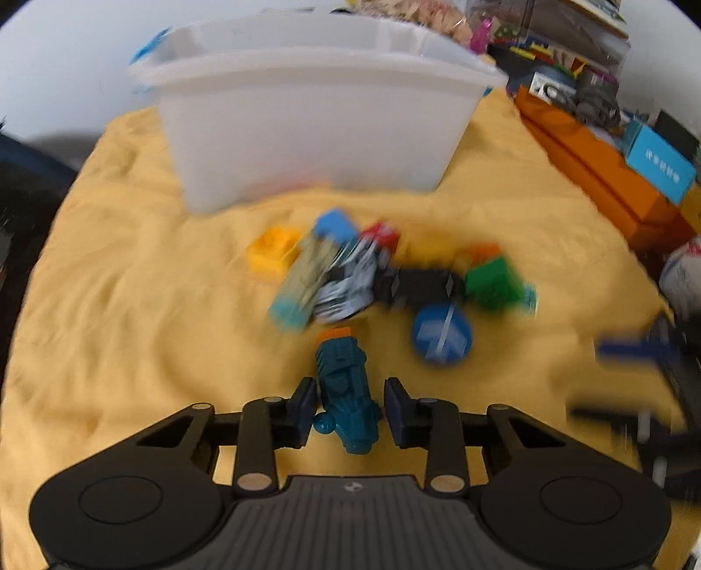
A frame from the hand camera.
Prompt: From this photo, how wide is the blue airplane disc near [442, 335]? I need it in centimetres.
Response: about 3.6 centimetres

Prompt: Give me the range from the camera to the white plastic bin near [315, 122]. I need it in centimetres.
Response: about 19.6 centimetres

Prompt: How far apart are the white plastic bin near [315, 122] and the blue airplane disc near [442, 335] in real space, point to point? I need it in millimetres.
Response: about 162 millimetres

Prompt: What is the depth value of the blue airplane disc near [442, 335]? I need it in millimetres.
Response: about 180 millimetres

